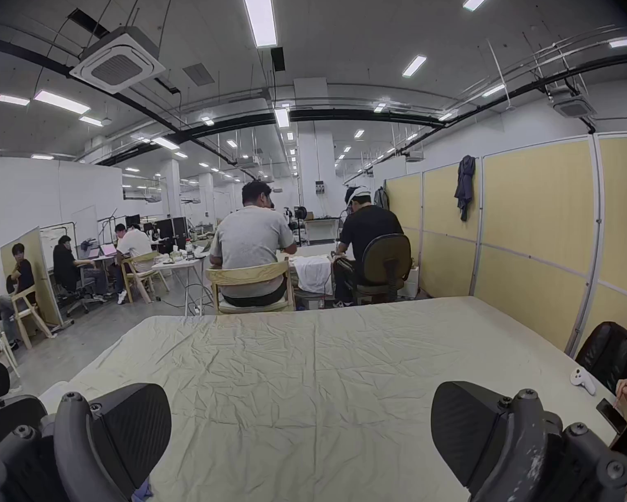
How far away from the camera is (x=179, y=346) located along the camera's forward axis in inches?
33.32

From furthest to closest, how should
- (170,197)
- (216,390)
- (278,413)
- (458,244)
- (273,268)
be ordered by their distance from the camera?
1. (170,197)
2. (458,244)
3. (273,268)
4. (216,390)
5. (278,413)

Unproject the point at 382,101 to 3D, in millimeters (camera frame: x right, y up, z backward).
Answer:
(2090, 4512, -5929)

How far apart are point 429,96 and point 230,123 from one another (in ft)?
21.135

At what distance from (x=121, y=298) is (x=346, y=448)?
146.69 inches

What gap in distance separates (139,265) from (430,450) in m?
3.638

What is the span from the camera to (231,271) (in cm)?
125.3

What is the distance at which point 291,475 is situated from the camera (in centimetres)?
33.0

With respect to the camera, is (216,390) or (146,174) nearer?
(216,390)

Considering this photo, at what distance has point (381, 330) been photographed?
0.928 metres

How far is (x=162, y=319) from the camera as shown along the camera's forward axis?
44.00 inches

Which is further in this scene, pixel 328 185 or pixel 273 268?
pixel 328 185

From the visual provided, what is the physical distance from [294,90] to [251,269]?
7096 millimetres

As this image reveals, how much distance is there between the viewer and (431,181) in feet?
7.167

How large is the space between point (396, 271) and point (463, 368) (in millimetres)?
1110

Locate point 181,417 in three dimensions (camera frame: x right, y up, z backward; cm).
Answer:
(-37.2, -46.5, -47.0)

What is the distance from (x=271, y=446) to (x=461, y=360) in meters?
0.668

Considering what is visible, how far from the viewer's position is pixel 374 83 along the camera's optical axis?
19.981 ft

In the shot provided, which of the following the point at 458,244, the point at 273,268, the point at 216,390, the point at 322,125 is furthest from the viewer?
the point at 322,125

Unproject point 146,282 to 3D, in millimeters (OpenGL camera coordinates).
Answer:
(-2731, -467, -3126)

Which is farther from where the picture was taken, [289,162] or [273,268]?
[289,162]

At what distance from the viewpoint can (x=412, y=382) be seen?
59.4cm

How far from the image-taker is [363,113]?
5.721 meters
